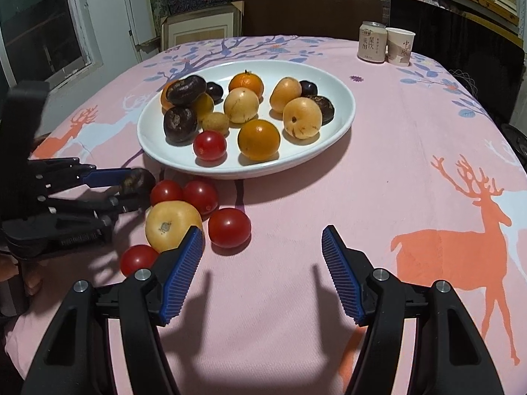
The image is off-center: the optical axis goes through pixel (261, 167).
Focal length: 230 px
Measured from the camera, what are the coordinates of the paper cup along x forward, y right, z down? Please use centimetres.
(37.0, 29.9, -28.7)
